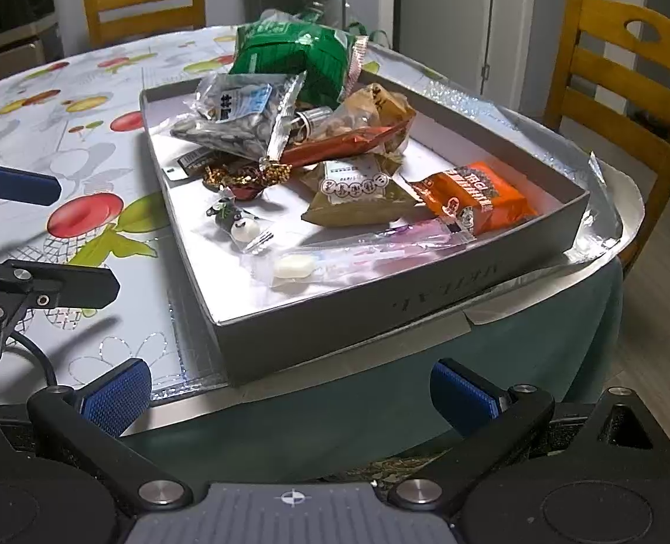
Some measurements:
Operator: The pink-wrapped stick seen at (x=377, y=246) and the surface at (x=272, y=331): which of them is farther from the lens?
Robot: pink-wrapped stick seen at (x=377, y=246)
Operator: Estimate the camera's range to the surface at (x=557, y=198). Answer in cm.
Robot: 21.8
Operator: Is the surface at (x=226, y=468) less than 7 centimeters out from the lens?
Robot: no
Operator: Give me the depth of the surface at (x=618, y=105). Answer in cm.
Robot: 251.0
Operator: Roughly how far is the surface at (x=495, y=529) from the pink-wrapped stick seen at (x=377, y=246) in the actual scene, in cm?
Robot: 16.8
